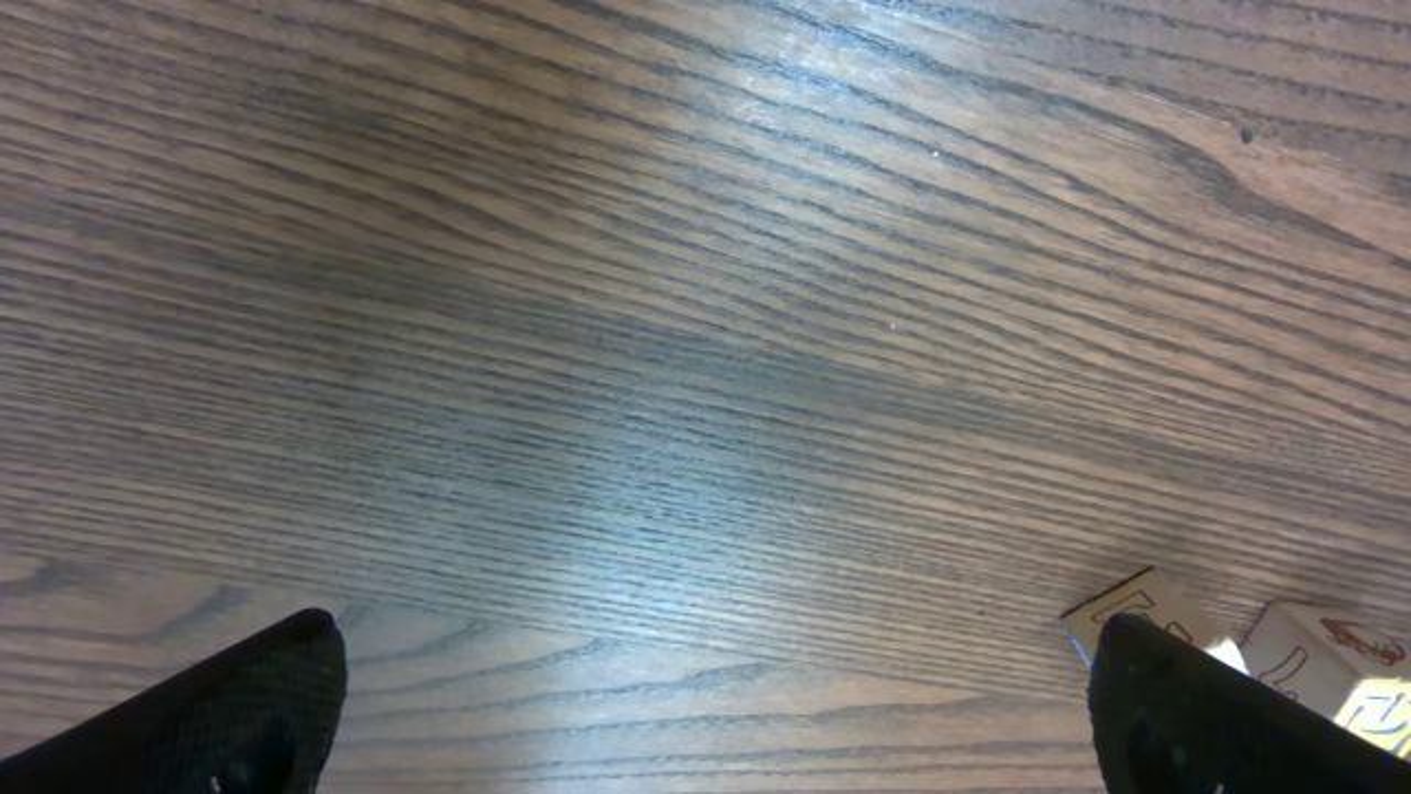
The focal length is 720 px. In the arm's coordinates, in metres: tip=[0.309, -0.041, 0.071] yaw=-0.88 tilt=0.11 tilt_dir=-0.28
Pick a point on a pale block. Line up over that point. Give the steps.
Pale block: at (1149, 596)
Spot straight below the gripper: (675, 409)
Offset right in the picture: about 0.131 m
Offset up in the picture: about -0.056 m
Picture right, in the arm's axes = (cos(yaw), sin(yaw)) = (cos(-0.88), sin(-0.88)) = (0.637, -0.771)
Picture up, in the arm's axes = (-sin(yaw), cos(yaw)) = (0.771, 0.637)
Move = offset right * picture right + offset up * picture up = 0.131 * (0.637, -0.771) + (-0.056) * (0.771, 0.637) = (0.040, -0.137) m
Target = tip + move = (0.309, -0.041) + (0.040, -0.137) = (0.349, -0.178) m
Distance to move = sqrt(0.040^2 + (-0.137)^2) = 0.143 m
Lined up to begin with (within 0.02 m)? 0.143 >= 0.02, so no
